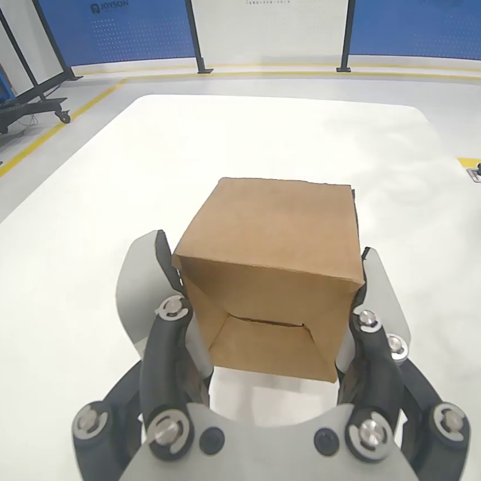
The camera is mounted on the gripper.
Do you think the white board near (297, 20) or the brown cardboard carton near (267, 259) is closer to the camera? The brown cardboard carton is in front.
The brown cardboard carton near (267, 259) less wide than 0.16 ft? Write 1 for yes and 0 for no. 0
